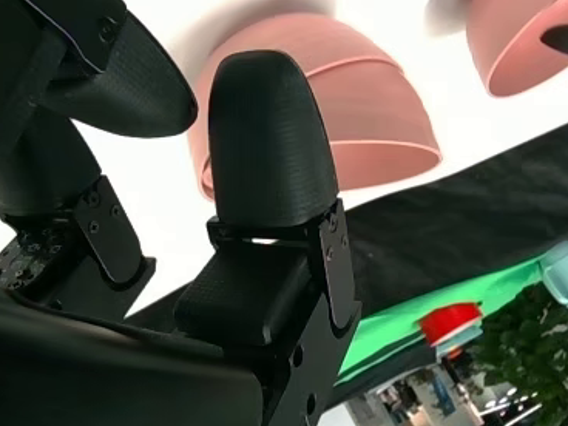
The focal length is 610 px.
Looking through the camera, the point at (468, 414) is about 530.4 centimeters away.
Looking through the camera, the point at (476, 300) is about 101.1 centimeters away.
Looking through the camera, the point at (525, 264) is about 97.9 centimeters away.
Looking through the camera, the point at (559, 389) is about 379.2 centimeters away.
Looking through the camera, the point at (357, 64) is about 28.8 centimeters away.
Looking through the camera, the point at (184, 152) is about 39.0 centimeters away.
